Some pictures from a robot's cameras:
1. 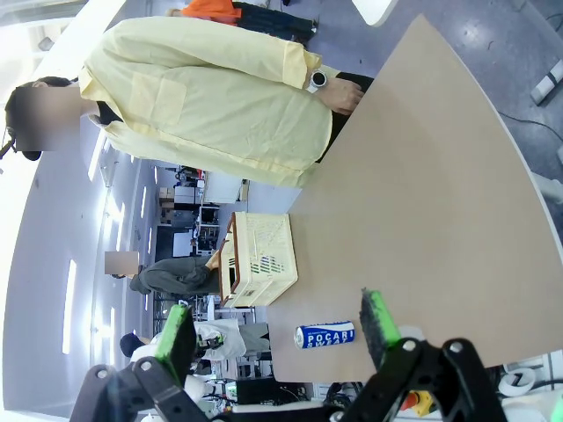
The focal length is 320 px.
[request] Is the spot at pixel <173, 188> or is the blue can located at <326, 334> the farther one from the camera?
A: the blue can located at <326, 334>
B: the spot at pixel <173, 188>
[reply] B
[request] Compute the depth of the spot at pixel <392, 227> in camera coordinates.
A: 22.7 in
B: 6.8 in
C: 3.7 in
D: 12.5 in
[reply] A
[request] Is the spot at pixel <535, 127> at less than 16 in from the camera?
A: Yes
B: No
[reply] B
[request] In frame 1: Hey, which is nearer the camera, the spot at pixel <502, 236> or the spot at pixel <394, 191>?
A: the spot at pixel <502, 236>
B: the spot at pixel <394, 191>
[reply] A
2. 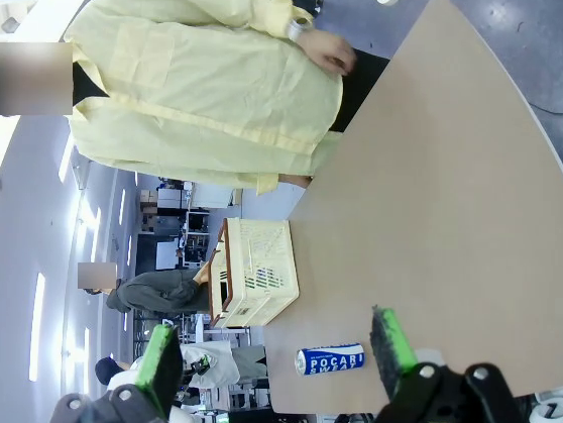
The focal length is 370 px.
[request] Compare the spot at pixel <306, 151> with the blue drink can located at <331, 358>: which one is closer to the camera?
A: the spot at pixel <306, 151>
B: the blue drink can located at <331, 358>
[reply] B
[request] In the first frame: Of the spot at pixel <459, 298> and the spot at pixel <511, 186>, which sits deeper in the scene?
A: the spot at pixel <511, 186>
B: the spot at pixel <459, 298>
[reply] B
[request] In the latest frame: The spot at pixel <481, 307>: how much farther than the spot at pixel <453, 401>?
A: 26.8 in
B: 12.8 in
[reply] B
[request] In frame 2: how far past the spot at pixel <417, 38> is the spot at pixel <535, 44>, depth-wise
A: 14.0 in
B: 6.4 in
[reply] A
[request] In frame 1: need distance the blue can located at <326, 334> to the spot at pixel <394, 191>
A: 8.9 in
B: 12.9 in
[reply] B
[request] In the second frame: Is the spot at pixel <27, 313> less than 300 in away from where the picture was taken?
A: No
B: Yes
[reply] B
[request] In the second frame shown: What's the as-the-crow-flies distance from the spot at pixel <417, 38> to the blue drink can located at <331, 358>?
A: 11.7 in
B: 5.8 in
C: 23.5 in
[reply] C
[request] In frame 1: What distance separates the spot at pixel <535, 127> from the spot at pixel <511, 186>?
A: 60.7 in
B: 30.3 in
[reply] B
